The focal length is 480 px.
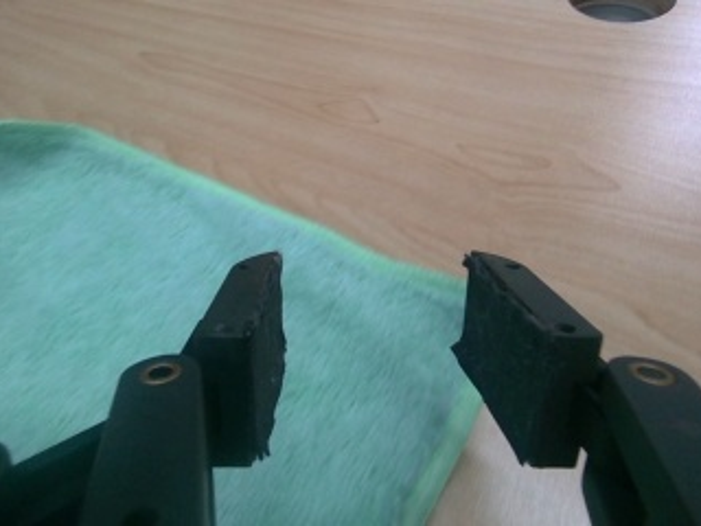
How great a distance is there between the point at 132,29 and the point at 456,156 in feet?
0.732

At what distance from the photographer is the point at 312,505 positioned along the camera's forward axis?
12.7 cm

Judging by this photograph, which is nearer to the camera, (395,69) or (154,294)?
(154,294)

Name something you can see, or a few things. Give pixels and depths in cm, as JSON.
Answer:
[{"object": "towel", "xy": [69, 286], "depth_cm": 17.9}]

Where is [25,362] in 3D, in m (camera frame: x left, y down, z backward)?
(0.114, 0.035, -0.162)

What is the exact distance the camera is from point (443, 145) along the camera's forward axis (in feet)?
0.654

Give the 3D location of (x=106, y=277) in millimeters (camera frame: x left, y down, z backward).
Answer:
(94, 5, -179)

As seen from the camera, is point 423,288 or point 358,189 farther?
point 358,189

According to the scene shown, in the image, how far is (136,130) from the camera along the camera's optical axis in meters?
0.229

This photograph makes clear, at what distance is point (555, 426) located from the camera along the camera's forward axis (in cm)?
7.2

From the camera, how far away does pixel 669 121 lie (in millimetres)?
193

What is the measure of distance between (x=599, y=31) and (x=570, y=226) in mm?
124

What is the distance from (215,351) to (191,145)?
170 millimetres

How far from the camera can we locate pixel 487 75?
0.222m

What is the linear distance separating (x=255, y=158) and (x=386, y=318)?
0.098 meters

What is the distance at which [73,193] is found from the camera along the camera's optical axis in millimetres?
207

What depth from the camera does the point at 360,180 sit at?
0.193 meters
